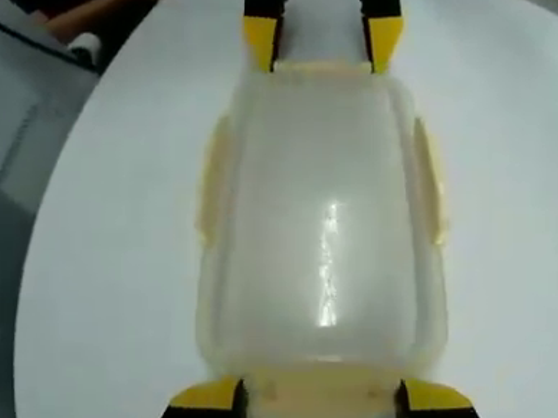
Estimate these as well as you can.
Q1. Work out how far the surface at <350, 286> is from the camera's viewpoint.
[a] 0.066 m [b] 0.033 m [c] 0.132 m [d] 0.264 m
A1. [c]

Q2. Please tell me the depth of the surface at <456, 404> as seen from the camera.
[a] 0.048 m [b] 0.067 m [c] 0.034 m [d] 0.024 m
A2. [b]

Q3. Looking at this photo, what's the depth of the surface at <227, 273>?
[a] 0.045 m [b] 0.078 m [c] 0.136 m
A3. [c]

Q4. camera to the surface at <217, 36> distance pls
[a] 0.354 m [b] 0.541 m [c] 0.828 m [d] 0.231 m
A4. [d]

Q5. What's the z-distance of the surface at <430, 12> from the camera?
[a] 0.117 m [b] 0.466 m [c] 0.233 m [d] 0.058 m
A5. [c]

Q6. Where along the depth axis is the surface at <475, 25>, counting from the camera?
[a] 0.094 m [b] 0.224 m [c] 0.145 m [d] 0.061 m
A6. [b]

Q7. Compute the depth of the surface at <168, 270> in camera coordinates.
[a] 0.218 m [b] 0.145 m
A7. [b]

